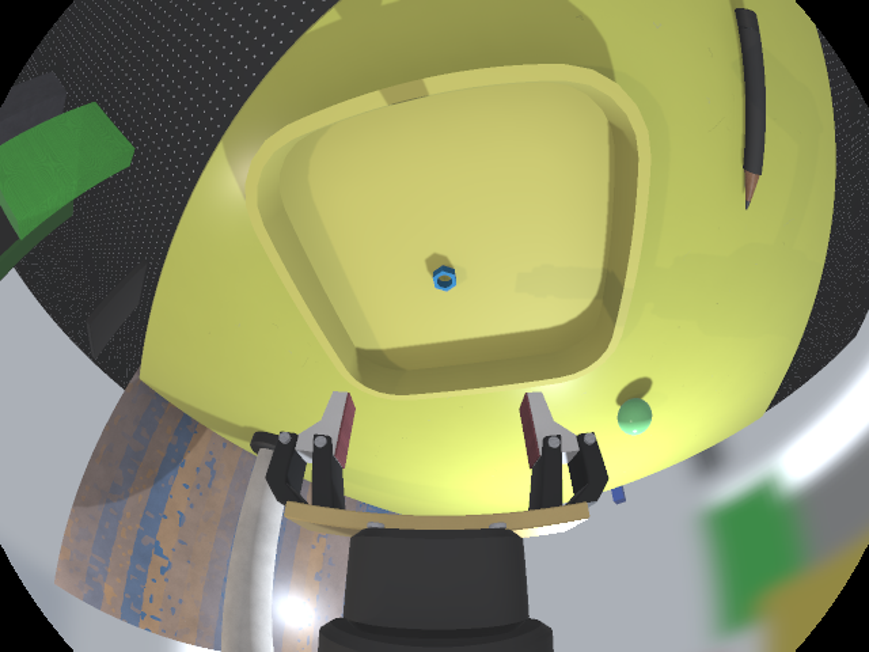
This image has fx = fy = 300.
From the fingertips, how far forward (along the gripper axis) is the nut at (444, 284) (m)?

Around 0.08 meters.

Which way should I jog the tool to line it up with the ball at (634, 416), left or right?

Right.

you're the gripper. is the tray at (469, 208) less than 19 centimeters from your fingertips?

Yes.

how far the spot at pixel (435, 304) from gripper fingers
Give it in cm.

Around 9 centimeters.

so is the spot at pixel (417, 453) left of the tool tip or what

Yes.

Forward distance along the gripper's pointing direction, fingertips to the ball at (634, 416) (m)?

Around 0.06 meters.

